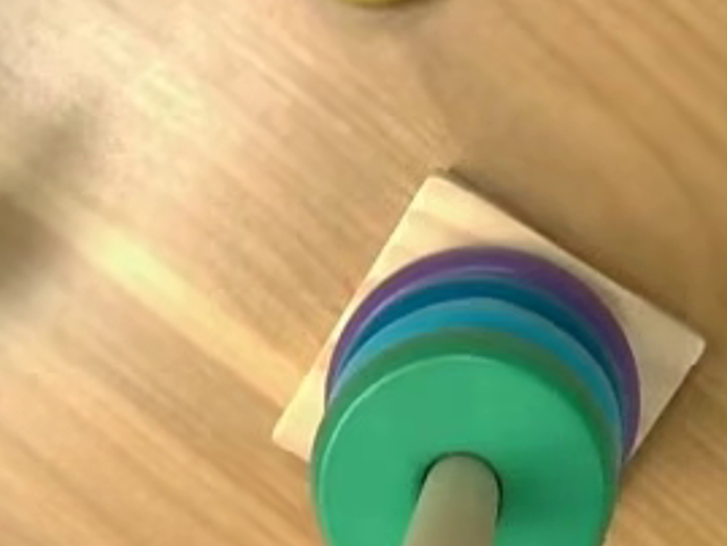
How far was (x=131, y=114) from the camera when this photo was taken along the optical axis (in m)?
0.296

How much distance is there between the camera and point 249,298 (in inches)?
11.74

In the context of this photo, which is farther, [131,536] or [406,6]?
[131,536]

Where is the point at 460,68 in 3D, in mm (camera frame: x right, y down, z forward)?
(26, -54, 280)

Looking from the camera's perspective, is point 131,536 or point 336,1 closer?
point 336,1

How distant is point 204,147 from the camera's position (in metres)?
0.294

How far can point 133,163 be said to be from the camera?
0.977ft

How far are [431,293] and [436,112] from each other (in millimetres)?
67

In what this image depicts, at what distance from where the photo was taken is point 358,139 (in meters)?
0.287

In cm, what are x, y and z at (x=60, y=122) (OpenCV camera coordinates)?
(-7.9, -4.0, 29.9)

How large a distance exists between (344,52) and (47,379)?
0.124m

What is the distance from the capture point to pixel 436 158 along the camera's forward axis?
28.5 centimetres

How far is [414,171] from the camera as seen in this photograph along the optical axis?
28.6 cm

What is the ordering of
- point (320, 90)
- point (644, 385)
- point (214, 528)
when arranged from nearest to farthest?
point (644, 385) → point (320, 90) → point (214, 528)

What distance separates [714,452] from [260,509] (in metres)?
0.130

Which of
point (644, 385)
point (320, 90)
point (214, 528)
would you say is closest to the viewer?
point (644, 385)

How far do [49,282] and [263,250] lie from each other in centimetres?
6.0

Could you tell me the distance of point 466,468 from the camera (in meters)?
0.190

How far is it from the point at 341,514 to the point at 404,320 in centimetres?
4.2

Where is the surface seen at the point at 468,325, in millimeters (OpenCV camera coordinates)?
(21, 11, 211)

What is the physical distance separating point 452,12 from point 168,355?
0.122 metres

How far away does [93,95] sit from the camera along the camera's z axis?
297 mm
